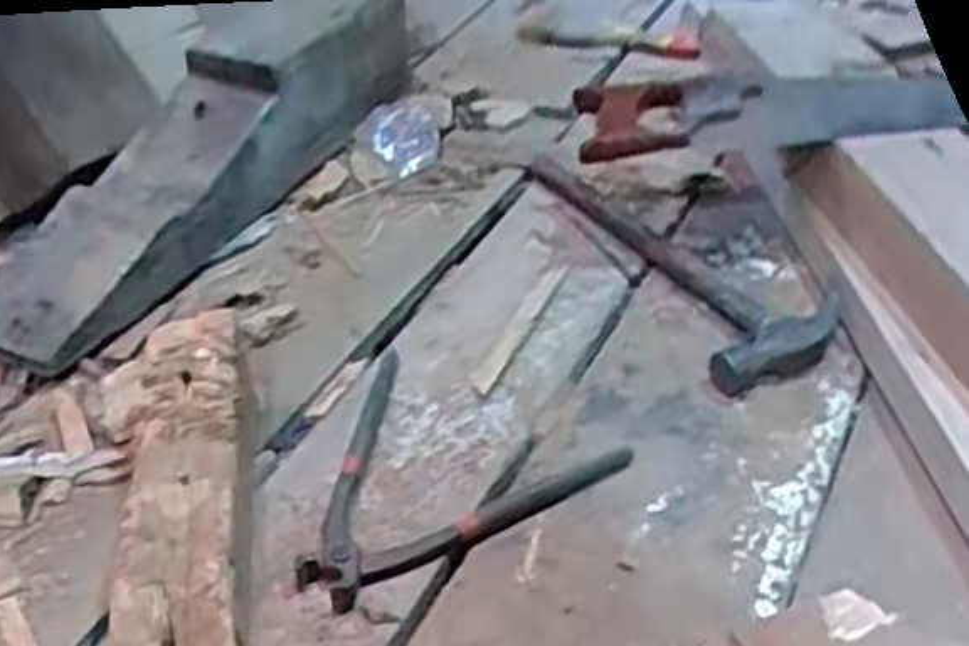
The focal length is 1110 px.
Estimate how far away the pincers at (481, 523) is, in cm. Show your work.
Edges: (378, 361), (629, 466)
Physical size across the line of sight: about 17.4 cm
Apparent size = sqrt((629 - 378)^2 + (466 - 361)^2) = 272 px
Depth = focal length * physical size / apparent size = 1110 * 17.4 / 272 = 71.0 cm
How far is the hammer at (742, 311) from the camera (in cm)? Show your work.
Edges: (528, 172), (837, 321)
Physical size across the line of sight: about 26.2 cm
Apparent size = sqrt((837 - 528)^2 + (321 - 172)^2) = 343 px
Depth = focal length * physical size / apparent size = 1110 * 26.2 / 343 = 84.8 cm
